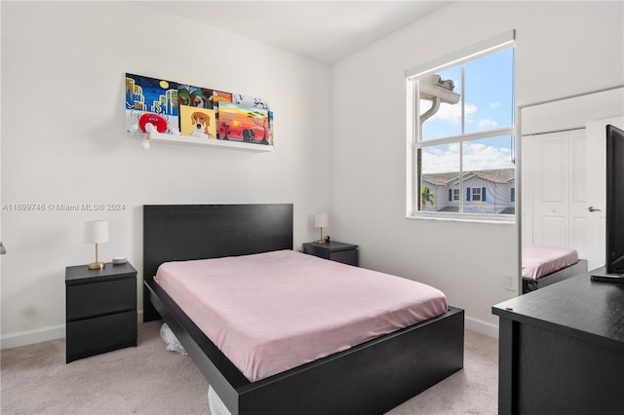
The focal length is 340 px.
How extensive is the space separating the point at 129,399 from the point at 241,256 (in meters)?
1.68

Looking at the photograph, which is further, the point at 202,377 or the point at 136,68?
the point at 136,68

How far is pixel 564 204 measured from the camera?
215cm

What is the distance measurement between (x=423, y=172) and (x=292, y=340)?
2.52 metres

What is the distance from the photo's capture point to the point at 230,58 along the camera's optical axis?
3594mm

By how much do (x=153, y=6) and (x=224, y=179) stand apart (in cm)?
168

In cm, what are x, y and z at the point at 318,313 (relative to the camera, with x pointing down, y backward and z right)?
(55, -178, 3)

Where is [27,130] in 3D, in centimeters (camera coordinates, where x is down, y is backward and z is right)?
(-59, -262, -217)

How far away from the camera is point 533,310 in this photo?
3.56 feet

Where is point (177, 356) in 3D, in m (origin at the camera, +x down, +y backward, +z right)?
(1.03, -2.38, -0.93)

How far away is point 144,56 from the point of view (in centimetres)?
310

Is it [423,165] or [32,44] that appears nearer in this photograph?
[32,44]

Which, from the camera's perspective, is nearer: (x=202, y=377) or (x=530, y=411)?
(x=530, y=411)

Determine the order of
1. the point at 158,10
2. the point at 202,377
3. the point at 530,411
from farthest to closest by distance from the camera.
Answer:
the point at 158,10, the point at 202,377, the point at 530,411

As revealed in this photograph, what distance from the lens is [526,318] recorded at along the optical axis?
104 centimetres

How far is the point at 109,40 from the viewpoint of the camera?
2932 mm

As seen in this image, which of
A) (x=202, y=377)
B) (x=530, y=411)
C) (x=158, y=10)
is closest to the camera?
(x=530, y=411)

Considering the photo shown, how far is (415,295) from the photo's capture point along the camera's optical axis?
210 cm

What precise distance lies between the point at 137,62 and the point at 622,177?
348 cm

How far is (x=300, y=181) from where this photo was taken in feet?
13.5

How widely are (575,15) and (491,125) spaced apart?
0.89 m

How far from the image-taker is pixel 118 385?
2031 millimetres

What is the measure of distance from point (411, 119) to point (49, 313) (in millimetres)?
3643
